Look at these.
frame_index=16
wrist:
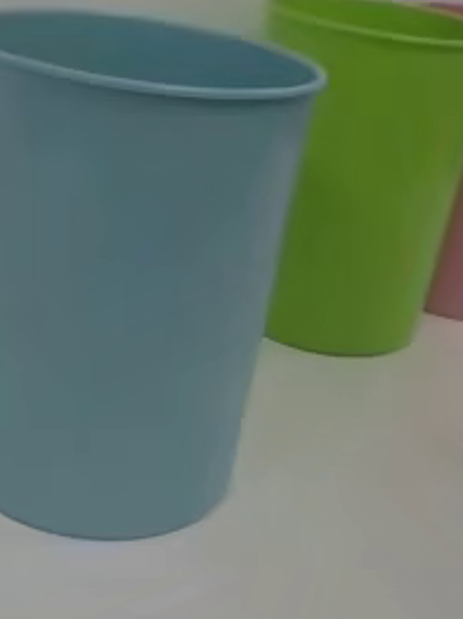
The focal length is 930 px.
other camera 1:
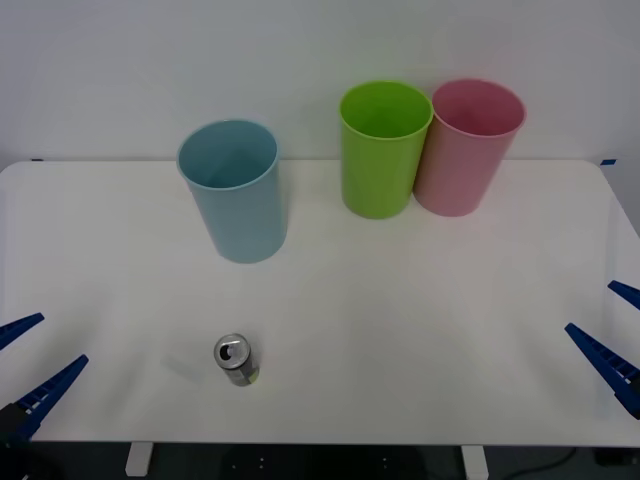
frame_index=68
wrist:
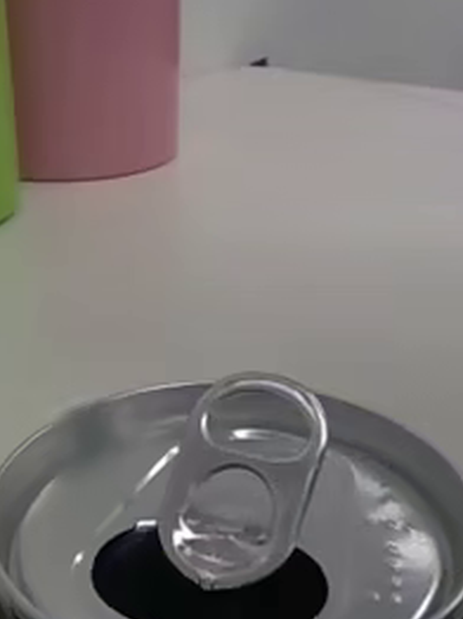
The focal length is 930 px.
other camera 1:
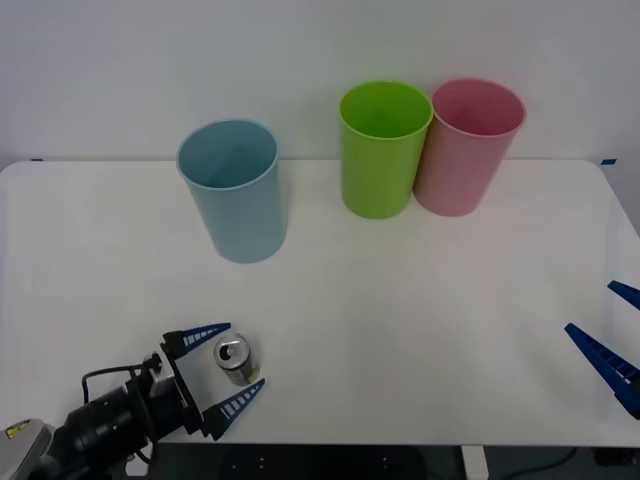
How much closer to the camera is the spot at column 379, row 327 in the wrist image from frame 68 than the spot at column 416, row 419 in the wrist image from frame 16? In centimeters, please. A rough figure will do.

23

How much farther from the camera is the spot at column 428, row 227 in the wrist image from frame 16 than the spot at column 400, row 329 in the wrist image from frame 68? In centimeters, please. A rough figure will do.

28

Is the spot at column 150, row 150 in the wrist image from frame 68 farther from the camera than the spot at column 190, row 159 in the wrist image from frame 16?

yes

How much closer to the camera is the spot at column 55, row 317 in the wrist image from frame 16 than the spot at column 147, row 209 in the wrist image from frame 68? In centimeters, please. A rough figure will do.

13

